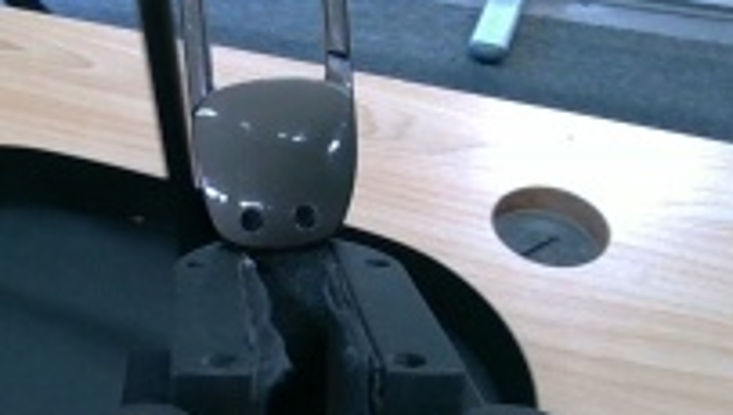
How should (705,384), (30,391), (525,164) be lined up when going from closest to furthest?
(30,391)
(705,384)
(525,164)

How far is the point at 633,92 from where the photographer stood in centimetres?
154.9

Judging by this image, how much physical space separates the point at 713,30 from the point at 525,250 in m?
1.505

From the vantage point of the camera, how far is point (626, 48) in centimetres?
164.6

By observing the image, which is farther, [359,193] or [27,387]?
[359,193]

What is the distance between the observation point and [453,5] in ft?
5.703

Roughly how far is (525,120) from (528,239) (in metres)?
0.077

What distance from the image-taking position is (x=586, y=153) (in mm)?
408

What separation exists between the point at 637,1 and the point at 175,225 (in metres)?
1.614

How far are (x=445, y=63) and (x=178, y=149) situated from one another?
4.419 ft

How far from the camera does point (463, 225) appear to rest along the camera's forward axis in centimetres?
36.6

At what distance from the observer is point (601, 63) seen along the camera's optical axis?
1.610 meters

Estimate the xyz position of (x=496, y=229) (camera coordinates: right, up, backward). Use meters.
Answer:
(0.058, -0.011, -0.378)

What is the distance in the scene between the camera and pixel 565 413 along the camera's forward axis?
0.984ft

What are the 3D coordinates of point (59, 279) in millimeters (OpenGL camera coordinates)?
(-131, -31, -319)

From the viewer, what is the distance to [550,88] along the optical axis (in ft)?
5.064

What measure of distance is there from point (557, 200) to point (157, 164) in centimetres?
19.1

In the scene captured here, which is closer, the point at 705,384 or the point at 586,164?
the point at 705,384

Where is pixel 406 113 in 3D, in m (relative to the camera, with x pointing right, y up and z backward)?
(0.019, 0.048, -0.423)

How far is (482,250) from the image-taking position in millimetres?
356

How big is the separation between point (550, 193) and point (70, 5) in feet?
4.959

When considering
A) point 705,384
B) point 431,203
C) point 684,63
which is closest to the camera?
point 705,384
